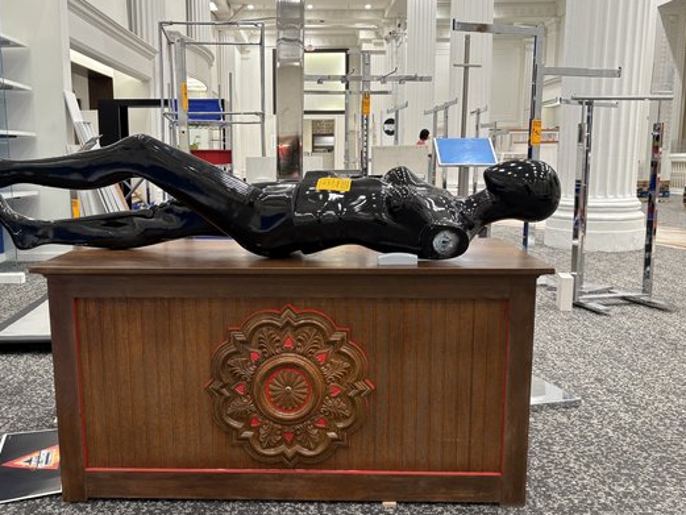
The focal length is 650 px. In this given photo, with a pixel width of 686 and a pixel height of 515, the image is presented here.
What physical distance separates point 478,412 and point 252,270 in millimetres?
738

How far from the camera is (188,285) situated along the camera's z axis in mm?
1707

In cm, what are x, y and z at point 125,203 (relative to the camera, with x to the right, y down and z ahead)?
(-129, -32, 378)

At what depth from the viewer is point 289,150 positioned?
128 inches

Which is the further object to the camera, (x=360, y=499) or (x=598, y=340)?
(x=598, y=340)

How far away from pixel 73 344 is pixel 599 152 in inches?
258

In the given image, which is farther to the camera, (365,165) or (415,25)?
(415,25)

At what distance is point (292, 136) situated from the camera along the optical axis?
324 centimetres

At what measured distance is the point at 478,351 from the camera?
1777mm

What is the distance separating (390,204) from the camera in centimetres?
179

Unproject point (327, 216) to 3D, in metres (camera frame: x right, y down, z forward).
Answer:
(-0.04, -0.11, 1.75)

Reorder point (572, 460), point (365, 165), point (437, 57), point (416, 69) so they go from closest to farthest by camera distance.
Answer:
point (572, 460) → point (365, 165) → point (416, 69) → point (437, 57)

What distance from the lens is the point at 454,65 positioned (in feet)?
13.4

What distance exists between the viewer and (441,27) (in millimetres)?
24282

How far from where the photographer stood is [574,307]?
446 centimetres

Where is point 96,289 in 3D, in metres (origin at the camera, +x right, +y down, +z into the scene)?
(-0.66, 0.09, 1.71)

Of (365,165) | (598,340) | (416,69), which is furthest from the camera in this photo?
(416,69)

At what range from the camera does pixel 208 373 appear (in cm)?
176

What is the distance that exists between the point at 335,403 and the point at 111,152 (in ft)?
3.05

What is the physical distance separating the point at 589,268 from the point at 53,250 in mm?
5265

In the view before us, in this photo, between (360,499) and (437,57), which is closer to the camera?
(360,499)

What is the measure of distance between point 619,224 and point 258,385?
622 cm

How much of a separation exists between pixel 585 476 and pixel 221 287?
1.29 m
